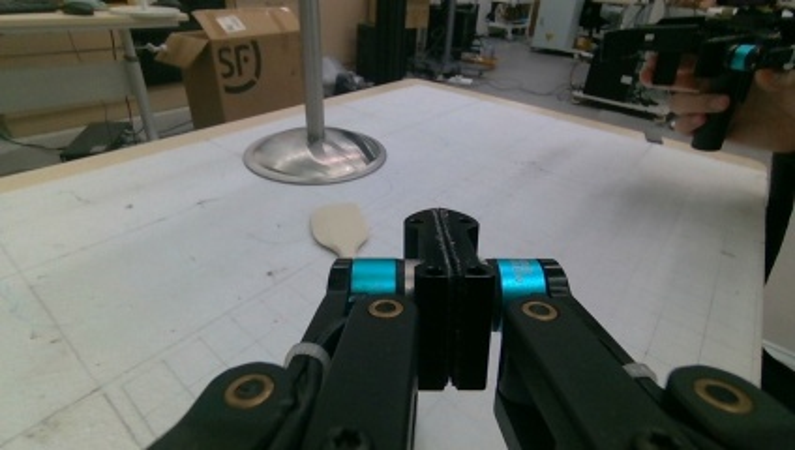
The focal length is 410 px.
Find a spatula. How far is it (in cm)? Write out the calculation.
Location: (338, 224)
Endpoints: (312, 230), (366, 230)
Size in pixels = 366 − 312 = 54 px
Physical size ≈ 4.2 cm
Depth = focal length × physical size / size in pixels = 410 × 4.2 / 54 = 31.9 cm
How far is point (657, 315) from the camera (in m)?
0.254
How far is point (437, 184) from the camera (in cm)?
39.6
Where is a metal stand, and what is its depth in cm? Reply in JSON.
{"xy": [314, 154], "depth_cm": 42.3}
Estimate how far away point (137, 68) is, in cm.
171.1
